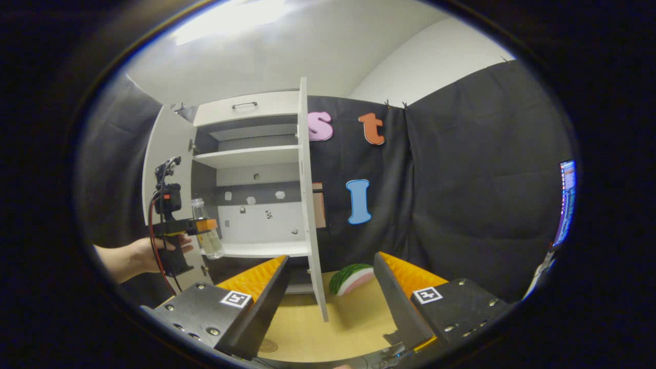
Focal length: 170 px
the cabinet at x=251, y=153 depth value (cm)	62
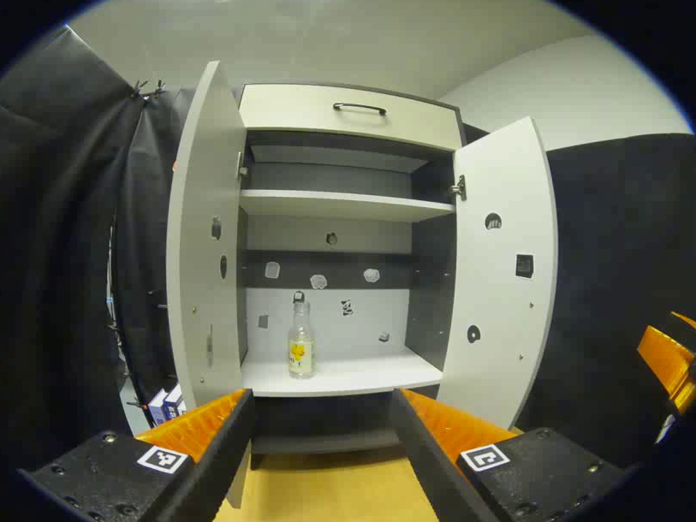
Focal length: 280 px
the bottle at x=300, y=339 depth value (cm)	55
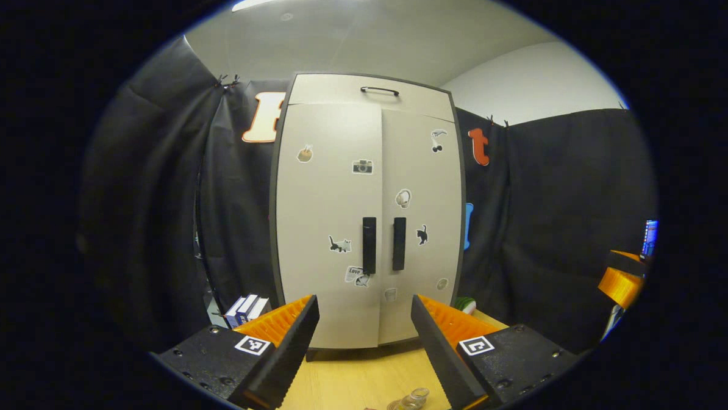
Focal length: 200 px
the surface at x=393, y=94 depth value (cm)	49
